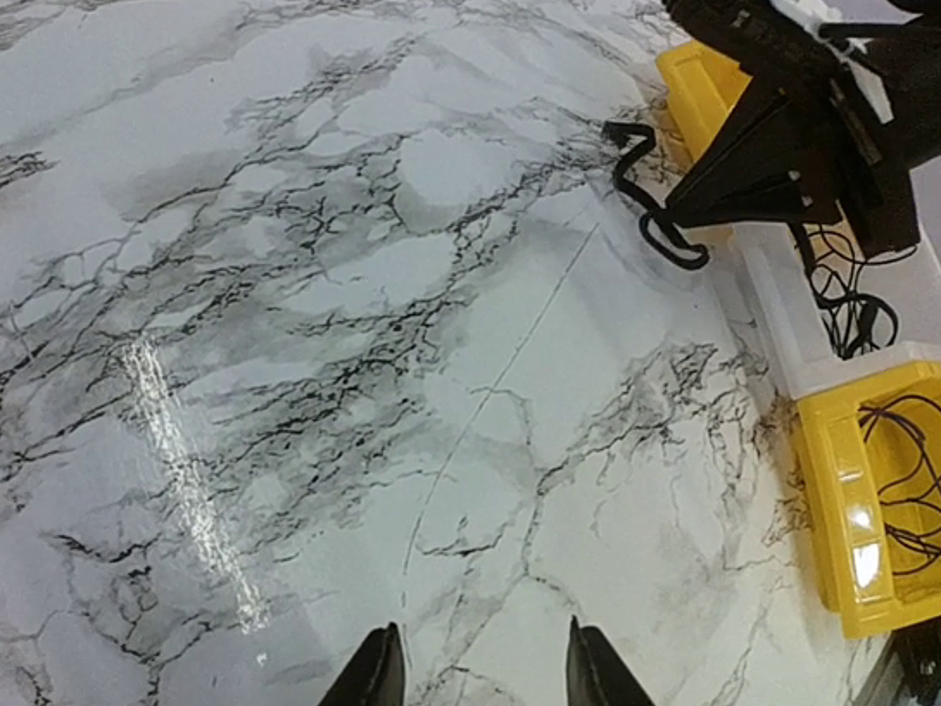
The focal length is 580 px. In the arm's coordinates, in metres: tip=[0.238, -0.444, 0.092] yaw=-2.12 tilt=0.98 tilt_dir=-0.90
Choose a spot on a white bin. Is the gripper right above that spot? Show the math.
White bin: pixel (912, 283)
Spot straight below the gripper: (366, 639)
Offset right in the picture ≈ 0.346 m
Offset up in the picture ≈ 0.194 m
Picture right, in the arm's axes = (cos(yaw), sin(yaw)) = (cos(-2.12), sin(-2.12)) = (-0.522, -0.853)
Picture up, in the arm's axes = (-sin(yaw), cos(yaw)) = (0.853, -0.522)
Move = offset right × picture right + offset up × picture up = 0.346 × (-0.522, -0.853) + 0.194 × (0.853, -0.522) = (-0.015, -0.396) m
Goal = tip + move = (0.238, -0.444) + (-0.015, -0.396) = (0.223, -0.840) m
Length of the move = √((-0.015)² + (-0.396)²) = 0.396 m
Lined up (within 0.02 m)? 0.396 ≥ 0.02, so no
